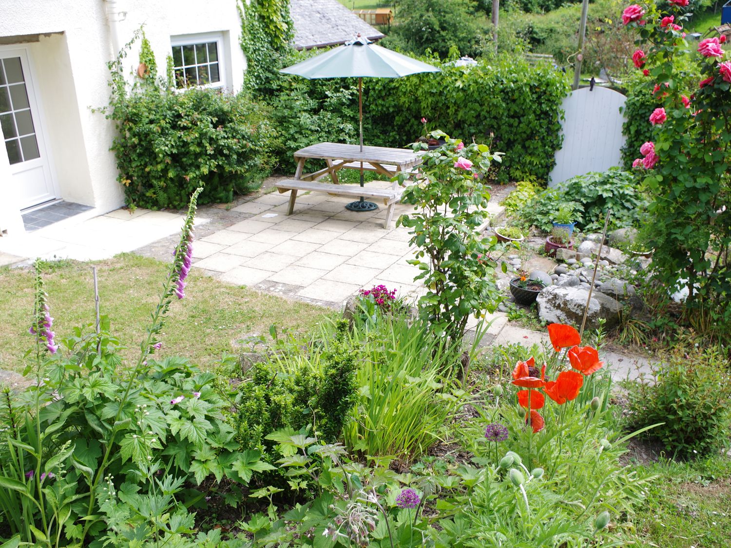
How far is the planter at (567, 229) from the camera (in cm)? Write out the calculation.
Edge pixels: (553, 228), (573, 230)
Physical span: about 22.8 cm
Span in the image = sqrt((573 - 553)^2 + (230 - 228)^2) = 20 px
Focal length: about 610 px
Depth = focal length * physical span / span in the image = 610 * 22.8 / 20 = 695.4 cm
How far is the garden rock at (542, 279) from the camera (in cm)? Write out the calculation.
Edge pixels: (530, 273), (552, 283)
Physical span: about 21.8 cm
Span in the image = sqrt((552 - 530)^2 + (283 - 273)^2) = 24 px
Depth = focal length * physical span / span in the image = 610 * 21.8 / 24 = 554.1 cm
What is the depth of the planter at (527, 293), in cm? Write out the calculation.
Edge pixels: (509, 285), (544, 285)
Physical span: about 29.3 cm
Span in the image = 544 - 509 = 35 px
Depth = focal length * physical span / span in the image = 610 * 29.3 / 35 = 510.7 cm
